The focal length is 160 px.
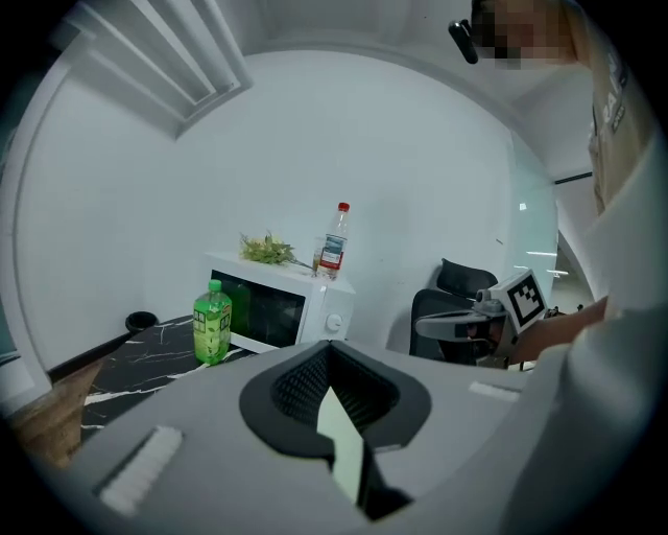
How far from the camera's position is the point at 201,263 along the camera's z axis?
1.214ft

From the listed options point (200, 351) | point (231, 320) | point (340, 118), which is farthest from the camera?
point (340, 118)

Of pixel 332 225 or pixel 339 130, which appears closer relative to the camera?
pixel 332 225

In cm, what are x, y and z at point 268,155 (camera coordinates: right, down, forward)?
(-34.5, -59.5, 71.9)

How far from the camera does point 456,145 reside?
0.691 m

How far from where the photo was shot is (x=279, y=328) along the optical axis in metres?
0.393

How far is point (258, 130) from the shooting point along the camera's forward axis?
2.314 feet

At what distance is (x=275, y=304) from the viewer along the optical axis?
0.388 meters

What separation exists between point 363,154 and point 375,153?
6.3 centimetres

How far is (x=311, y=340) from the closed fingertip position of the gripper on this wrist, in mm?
300

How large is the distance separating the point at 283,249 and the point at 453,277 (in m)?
0.773

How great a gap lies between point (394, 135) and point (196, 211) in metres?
1.221

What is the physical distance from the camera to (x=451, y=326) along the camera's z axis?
167 mm

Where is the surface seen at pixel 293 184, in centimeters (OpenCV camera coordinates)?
(-19.5, -40.5, 73.0)

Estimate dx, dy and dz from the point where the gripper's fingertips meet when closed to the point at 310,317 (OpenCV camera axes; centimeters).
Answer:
(-6.2, 7.3, 25.9)

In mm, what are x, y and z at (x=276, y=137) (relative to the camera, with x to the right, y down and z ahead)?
(-315, -711, 709)

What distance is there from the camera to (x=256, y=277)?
380mm

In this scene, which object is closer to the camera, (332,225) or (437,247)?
(332,225)

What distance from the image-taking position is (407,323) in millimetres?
774

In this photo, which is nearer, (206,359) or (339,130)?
(206,359)

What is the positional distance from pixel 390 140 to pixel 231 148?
921mm

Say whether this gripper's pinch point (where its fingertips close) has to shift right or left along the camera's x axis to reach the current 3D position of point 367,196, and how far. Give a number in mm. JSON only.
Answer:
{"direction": "right", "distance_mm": 165}

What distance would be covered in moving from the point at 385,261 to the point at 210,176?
1119 millimetres

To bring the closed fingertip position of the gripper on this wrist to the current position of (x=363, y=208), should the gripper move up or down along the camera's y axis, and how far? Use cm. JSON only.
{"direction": "up", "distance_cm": 32.9}

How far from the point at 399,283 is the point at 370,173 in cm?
57.5

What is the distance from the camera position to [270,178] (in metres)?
0.729

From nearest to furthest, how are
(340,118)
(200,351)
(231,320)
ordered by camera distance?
(200,351) → (231,320) → (340,118)
